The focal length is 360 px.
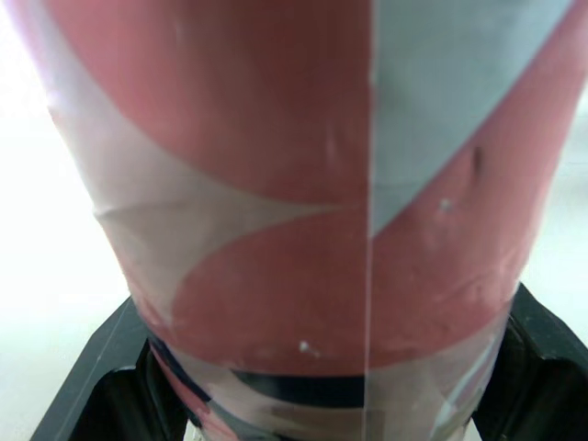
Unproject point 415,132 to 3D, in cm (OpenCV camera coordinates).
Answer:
(1.7, -1.2, 5.0)

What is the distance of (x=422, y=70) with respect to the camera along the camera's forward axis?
48 mm

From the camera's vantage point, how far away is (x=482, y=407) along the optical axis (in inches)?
2.67

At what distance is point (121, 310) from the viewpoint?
0.230ft

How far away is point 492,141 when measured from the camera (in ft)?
0.199

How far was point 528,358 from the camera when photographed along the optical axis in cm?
6.0

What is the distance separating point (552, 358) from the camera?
2.28 inches

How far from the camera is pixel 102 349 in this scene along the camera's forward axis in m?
0.063

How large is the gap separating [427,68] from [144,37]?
0.037m

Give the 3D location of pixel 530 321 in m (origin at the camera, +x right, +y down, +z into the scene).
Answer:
(0.042, 0.018, 0.064)

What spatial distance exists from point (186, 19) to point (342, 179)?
0.091 feet

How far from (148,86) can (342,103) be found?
26 millimetres

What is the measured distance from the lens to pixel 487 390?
0.220 ft

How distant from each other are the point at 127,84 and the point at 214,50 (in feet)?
0.046

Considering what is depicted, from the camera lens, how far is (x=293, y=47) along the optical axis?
43 millimetres

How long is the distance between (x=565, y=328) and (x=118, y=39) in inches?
3.27

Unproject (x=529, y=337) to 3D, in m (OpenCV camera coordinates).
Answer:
(0.040, 0.020, 0.061)
